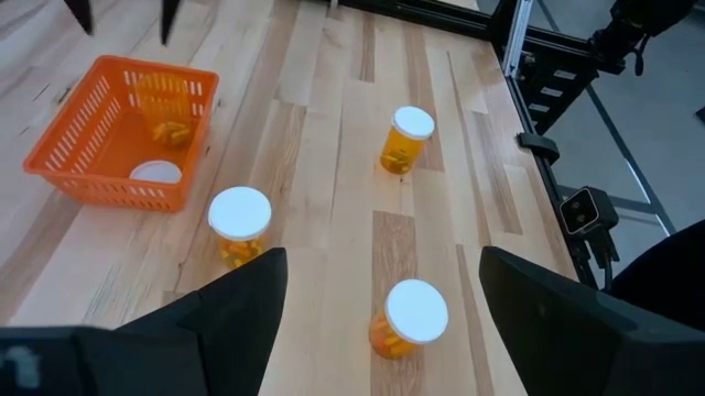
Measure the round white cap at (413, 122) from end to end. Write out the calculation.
Real span ≈ 4.4 cm
Opposite edges: (394, 113), (432, 131)
Span in pixels = sqrt((432 - 394)^2 + (131 - 113)^2) = 42 px
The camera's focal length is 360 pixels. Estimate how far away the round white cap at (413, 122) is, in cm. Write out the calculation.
Depth = focal length * real span / span in pixels = 360 * 4.4 / 42 = 37.7 cm
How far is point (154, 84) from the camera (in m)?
0.361
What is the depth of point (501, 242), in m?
0.391
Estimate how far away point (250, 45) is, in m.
0.503
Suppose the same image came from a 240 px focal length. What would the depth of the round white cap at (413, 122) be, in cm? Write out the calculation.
Depth = focal length * real span / span in pixels = 240 * 4.4 / 42 = 25.1 cm
